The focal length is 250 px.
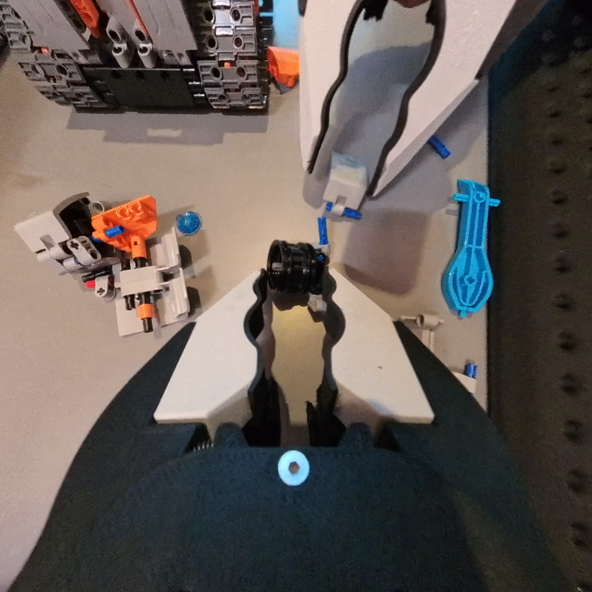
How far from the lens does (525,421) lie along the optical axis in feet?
0.416

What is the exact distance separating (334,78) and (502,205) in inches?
5.16

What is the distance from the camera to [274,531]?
0.136ft

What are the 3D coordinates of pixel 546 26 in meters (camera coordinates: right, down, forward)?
(0.184, -0.198, 0.182)

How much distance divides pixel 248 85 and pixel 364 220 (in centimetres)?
11.9

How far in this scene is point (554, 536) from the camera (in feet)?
0.369

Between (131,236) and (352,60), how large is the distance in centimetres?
22.3

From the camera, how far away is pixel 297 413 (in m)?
0.143

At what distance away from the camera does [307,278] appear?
0.137m

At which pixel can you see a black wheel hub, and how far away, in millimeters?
(293,267), 134 millimeters

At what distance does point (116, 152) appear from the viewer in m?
0.187

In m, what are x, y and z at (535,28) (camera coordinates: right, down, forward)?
(0.176, -0.196, 0.183)

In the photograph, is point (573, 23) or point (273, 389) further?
point (573, 23)

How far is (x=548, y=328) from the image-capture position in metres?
0.134

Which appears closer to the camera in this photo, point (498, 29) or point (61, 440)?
point (498, 29)

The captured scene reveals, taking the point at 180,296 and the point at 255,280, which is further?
the point at 180,296

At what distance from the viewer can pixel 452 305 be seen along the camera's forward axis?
153 mm

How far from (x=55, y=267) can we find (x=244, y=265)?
0.343 ft
